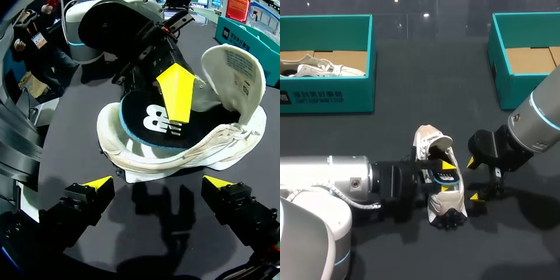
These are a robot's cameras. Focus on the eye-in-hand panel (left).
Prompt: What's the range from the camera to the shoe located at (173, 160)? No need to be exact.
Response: 0.11 m

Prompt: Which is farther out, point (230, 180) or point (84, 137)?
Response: Point (84, 137)

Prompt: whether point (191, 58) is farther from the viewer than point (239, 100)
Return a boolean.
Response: True

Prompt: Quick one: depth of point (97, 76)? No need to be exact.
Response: 0.33 m

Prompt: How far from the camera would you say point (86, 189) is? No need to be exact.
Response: 0.07 m

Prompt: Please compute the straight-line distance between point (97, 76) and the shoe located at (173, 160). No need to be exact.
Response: 0.35 m

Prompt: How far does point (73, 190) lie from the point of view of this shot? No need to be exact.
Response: 0.07 m

